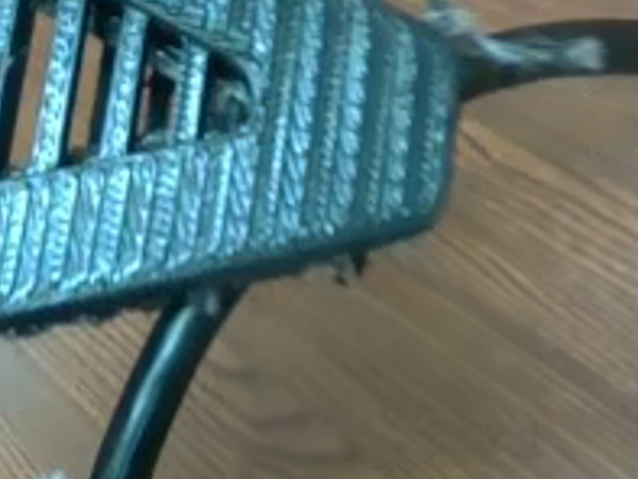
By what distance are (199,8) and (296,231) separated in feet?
0.057

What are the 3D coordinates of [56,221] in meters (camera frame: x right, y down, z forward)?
(-0.018, -0.001, 0.070)

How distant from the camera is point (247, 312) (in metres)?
0.554

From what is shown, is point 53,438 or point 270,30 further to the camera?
point 53,438

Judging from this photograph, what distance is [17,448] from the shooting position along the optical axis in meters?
0.603

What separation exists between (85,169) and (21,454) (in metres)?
0.567

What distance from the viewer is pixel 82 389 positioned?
0.591 metres

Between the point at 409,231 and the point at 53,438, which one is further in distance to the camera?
the point at 53,438

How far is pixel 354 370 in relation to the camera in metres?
0.520

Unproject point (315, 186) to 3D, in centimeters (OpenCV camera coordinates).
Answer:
(-0.1, -0.4, 7.5)

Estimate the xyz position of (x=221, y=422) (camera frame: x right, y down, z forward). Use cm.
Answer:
(-5.1, 9.3, 54.5)

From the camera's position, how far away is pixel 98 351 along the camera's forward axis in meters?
0.594

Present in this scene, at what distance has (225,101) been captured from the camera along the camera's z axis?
0.077 meters

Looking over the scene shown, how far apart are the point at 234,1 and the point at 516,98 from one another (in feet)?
1.490

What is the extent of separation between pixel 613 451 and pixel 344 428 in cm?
11.8

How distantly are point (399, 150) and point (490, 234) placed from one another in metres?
0.434

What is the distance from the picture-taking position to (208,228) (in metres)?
0.073

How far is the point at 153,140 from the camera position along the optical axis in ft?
0.244

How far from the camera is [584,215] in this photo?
48.9cm
